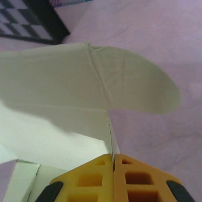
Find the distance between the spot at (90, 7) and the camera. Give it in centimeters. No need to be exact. 44 cm.
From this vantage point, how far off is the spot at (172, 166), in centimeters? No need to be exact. 20 cm.
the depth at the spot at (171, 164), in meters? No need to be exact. 0.20 m.
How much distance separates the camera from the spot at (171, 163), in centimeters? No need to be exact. 20 cm.
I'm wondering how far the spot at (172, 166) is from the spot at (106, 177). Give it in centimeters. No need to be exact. 17 cm.
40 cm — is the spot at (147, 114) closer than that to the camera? Yep.
